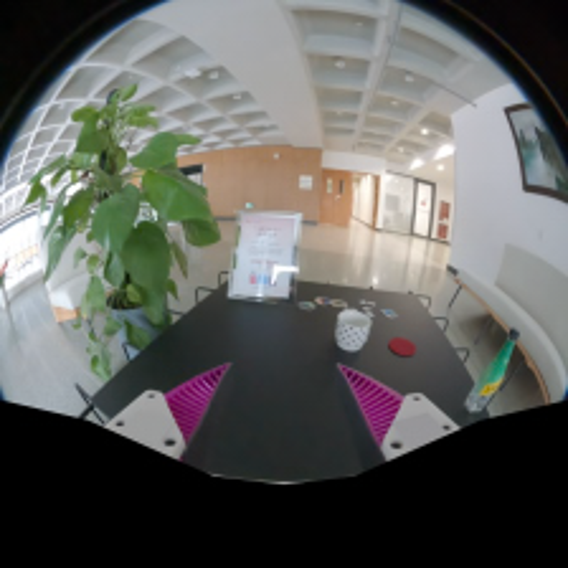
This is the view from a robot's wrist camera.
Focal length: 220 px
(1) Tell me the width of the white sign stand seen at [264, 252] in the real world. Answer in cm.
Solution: 21.6 cm
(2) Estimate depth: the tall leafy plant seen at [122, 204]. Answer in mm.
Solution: 422 mm
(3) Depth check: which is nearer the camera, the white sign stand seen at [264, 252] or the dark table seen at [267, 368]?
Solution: the dark table
